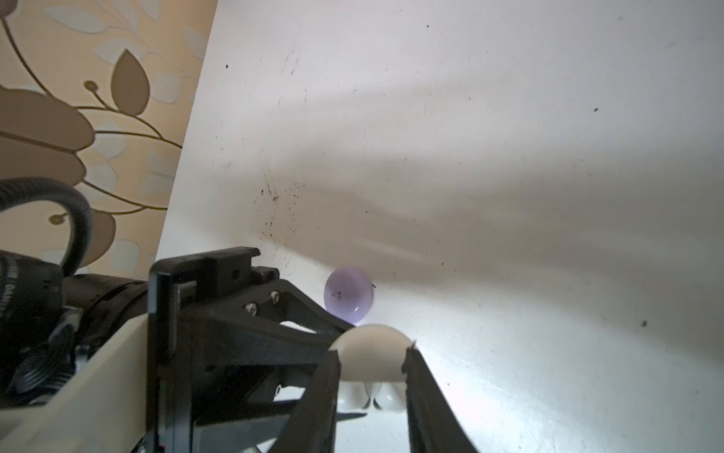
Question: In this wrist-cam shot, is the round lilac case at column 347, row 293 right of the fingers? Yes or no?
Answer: no

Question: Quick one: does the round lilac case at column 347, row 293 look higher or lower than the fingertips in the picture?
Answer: higher

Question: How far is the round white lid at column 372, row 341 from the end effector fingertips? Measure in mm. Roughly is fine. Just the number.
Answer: 12

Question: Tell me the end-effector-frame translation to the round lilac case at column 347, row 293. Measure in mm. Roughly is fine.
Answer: left: 18; down: 68; forward: 112

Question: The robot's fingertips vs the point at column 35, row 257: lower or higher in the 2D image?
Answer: lower

